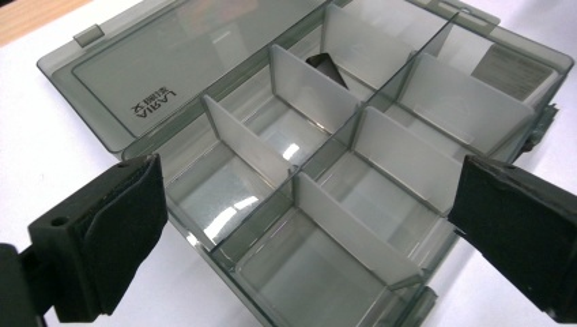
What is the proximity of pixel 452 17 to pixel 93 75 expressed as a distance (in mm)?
243

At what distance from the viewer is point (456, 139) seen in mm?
178

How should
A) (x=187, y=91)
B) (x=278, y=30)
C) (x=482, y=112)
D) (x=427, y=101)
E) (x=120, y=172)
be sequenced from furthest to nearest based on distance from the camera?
(x=278, y=30) → (x=187, y=91) → (x=427, y=101) → (x=482, y=112) → (x=120, y=172)

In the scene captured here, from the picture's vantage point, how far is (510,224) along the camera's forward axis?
7.1cm

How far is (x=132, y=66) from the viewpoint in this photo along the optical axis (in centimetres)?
21.8

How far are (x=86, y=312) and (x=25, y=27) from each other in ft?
1.100

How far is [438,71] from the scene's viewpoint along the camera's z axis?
15.7cm

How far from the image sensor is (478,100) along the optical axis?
15.1 cm

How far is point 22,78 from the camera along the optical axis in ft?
0.705

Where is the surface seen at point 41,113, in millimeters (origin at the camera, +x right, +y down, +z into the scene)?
(-168, -34, 199)

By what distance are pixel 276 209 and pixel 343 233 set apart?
0.033 metres

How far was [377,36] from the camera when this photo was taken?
0.169m

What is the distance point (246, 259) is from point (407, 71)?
133mm

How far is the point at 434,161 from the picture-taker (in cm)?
13.3

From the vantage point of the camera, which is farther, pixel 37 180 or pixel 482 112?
pixel 37 180

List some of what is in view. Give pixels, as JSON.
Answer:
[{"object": "organizer box", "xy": [327, 169]}]

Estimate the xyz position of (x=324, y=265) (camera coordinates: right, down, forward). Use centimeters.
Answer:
(1.8, 5.1, 14.8)

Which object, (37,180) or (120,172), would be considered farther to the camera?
(37,180)
